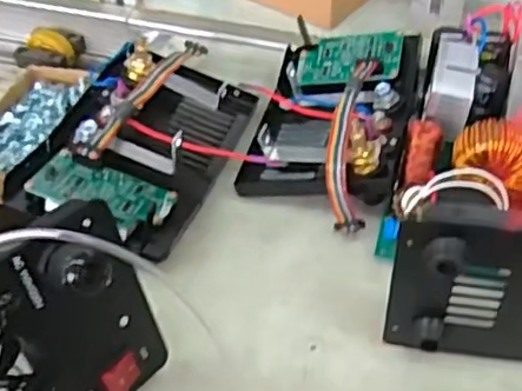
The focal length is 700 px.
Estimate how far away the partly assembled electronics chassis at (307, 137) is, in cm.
57.8
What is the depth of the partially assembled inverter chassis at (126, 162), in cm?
57.1
